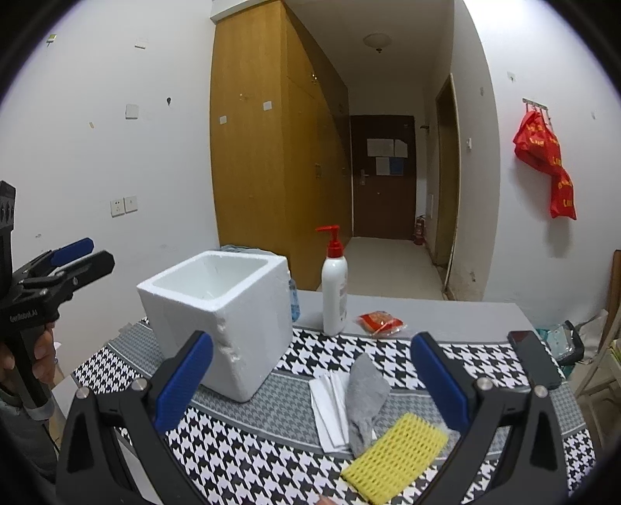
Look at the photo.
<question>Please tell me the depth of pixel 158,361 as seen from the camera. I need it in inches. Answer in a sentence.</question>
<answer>The camera is 13.9 inches from pixel 158,361.</answer>
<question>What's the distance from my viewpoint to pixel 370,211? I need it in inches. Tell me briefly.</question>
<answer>Around 146.9 inches.</answer>
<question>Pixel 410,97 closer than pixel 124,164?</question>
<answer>no</answer>
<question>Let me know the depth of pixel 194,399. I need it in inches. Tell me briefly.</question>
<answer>Depth: 11.1 inches.</answer>
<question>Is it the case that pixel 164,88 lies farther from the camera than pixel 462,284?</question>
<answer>no</answer>
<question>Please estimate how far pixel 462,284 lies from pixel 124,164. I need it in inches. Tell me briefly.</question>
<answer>92.0 inches</answer>
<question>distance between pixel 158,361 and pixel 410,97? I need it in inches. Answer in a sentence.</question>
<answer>I'd say 163.6 inches.</answer>
